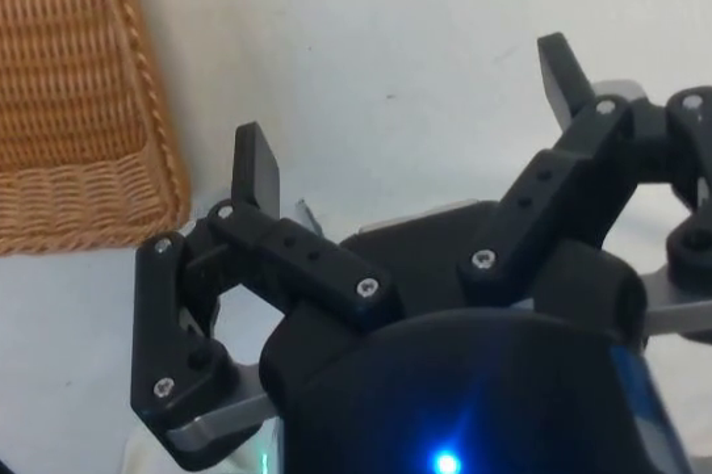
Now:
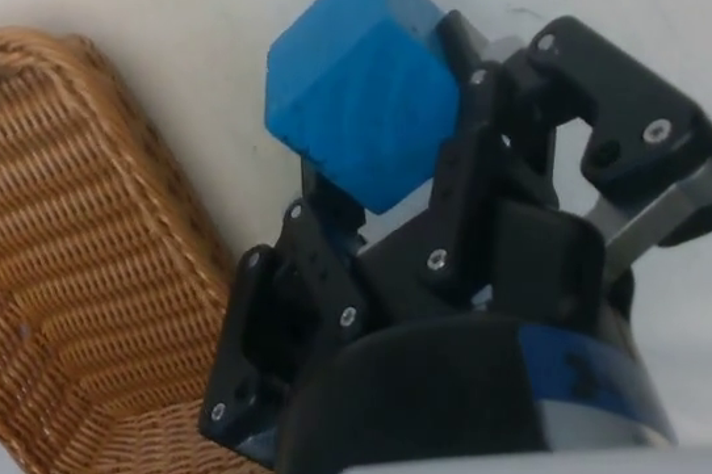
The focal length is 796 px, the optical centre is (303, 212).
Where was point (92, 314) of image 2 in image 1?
out of view
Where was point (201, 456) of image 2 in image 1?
[61, 217]
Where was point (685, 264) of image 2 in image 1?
[524, 106]
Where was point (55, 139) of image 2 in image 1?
out of view
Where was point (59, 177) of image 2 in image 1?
out of view
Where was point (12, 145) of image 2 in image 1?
out of view
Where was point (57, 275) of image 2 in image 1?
out of view
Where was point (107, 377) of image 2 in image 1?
out of view
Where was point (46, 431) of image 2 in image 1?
out of view
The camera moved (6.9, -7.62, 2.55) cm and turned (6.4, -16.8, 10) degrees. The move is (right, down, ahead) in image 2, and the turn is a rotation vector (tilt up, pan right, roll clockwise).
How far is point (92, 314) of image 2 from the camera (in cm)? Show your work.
Match in image 1: out of view, so can't triangulate
Estimated depth ≈ 47.7 cm
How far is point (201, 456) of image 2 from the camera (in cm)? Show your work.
Match in image 1: (61, 217)
Lens distortion: small
Corrected for the turn = (61, 217) rotated by (-6.4, 16.8, -10) degrees = (312, 325)
Shift in y = 325 - 456 = -131 px
Pixels from centre = 325 - 212 = 113 px
Depth = (focal length × move down - pixels from centre × move ahead) / shift = (796 × (-7.62) - 113 × 2.55) / (-131) = (-6065.52 - 288.15) / (-131) = -6353.67 / (-131) = 48.5 cm
